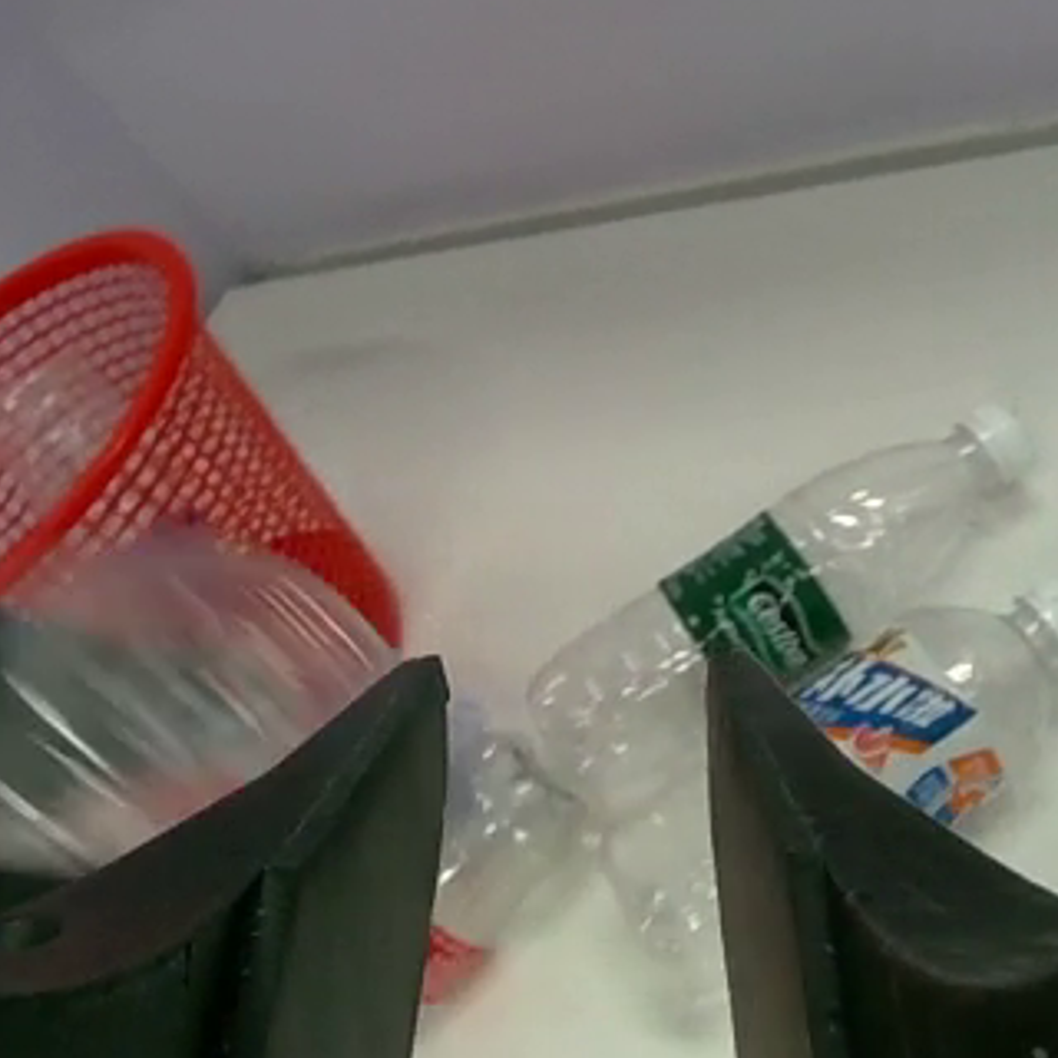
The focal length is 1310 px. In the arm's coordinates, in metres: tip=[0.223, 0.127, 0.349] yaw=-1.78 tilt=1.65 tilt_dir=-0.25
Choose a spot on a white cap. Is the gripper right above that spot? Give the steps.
White cap: at (1000, 438)
Going straight down, the gripper lands: below the image
Error right in the image ≈ 0.034 m
Error up in the image ≈ 0.301 m
Image right, in the arm's axes = (cos(yaw), sin(yaw)) = (cos(-1.78), sin(-1.78)) = (-0.208, -0.978)
Image up, in the arm's axes = (-sin(yaw), cos(yaw)) = (0.978, -0.208)
Move = error right × image right + error up × image up = 0.034 × (-0.208, -0.978) + 0.301 × (0.978, -0.208) = (0.287, -0.096) m
Goal = tip + move = (0.223, 0.127) + (0.287, -0.096) = (0.510, 0.031) m
Length of the move = √(0.287² + (-0.096)²) = 0.303 m
Lined up (within 0.02 m)? 0.303 ≥ 0.02, so no
